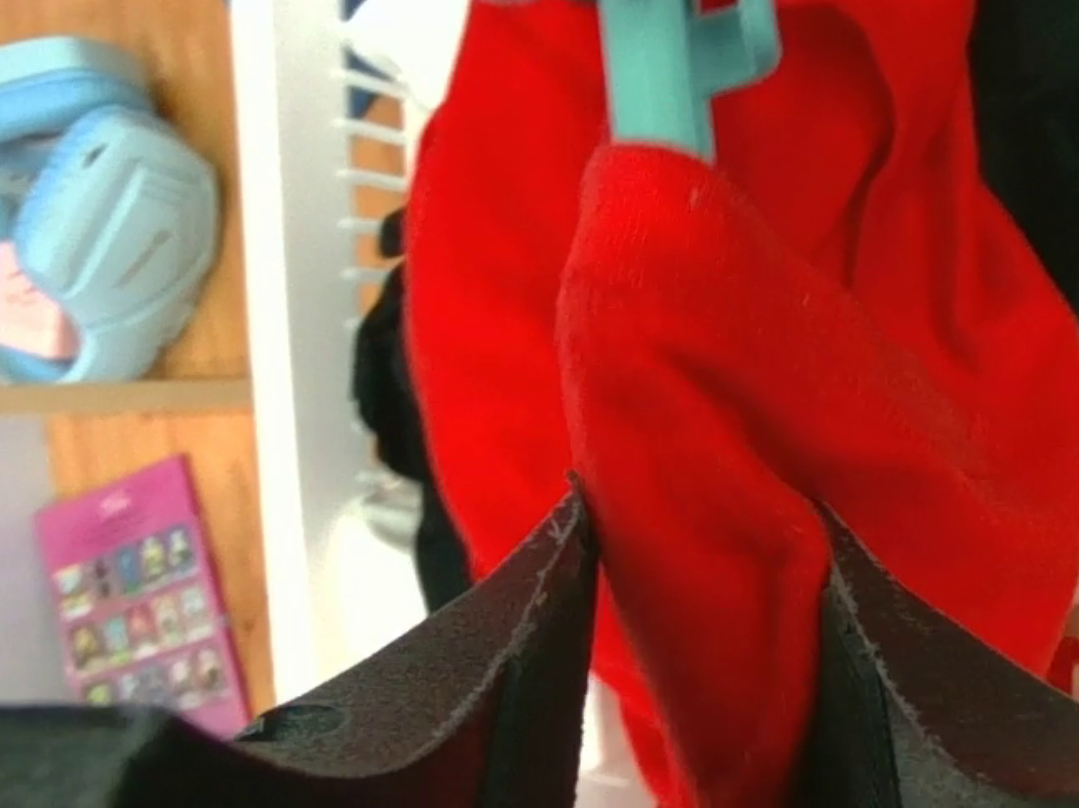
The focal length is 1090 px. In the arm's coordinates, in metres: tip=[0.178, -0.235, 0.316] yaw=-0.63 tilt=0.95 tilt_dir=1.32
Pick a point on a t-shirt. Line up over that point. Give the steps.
T-shirt: pixel (799, 359)
Spot straight below the gripper: (697, 529)
Error right in the picture ~ 0.014 m
Error up in the picture ~ 0.024 m
Picture right, in the arm's axes = (cos(yaw), sin(yaw)) = (cos(-0.63), sin(-0.63)) = (0.808, -0.589)
Picture up, in the arm's axes = (-sin(yaw), cos(yaw)) = (0.589, 0.808)
Move = error right * picture right + error up * picture up = 0.014 * (0.808, -0.589) + 0.024 * (0.589, 0.808) = (0.025, 0.011) m
Target = tip + move = (0.178, -0.235) + (0.025, 0.011) = (0.203, -0.224) m
Distance to move = sqrt(0.025**2 + 0.011**2) = 0.027 m
Lined up already (within 0.02 m)? 0.027 >= 0.02, so no
